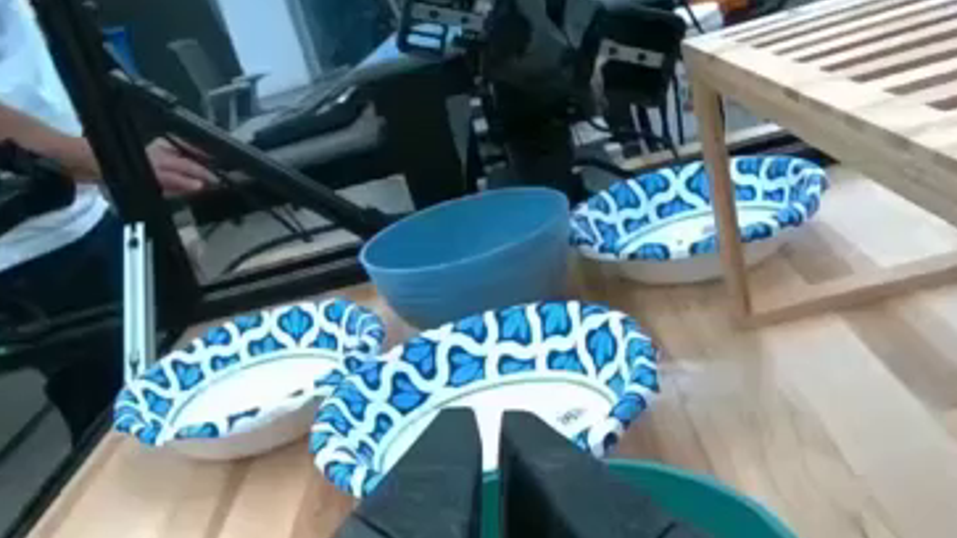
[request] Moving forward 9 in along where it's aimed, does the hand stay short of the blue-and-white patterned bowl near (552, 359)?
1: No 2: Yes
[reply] 2
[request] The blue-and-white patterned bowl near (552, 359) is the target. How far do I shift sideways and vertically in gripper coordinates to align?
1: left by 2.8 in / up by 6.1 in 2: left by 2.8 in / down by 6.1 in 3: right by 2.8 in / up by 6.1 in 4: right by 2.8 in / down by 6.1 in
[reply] 4
